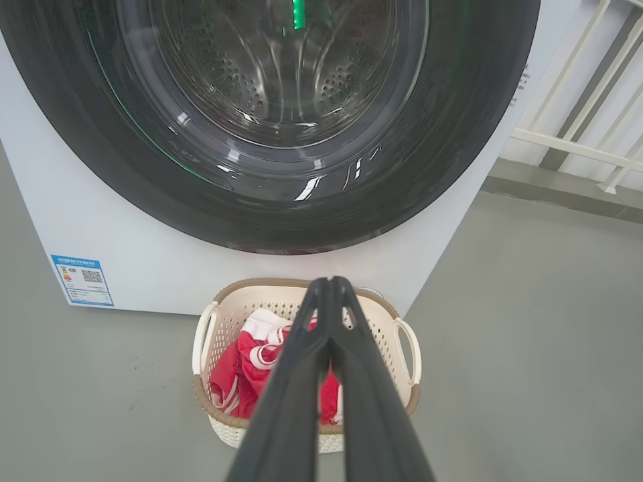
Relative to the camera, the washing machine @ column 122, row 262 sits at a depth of 482 mm.
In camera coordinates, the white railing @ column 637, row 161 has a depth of 1325 mm.
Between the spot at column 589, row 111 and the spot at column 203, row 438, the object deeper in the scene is the spot at column 589, row 111.
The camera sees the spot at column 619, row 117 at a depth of 1222 mm.
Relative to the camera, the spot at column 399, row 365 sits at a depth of 508 mm.
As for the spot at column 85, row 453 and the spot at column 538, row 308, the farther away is the spot at column 538, row 308.
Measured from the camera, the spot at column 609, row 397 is 737 mm away.
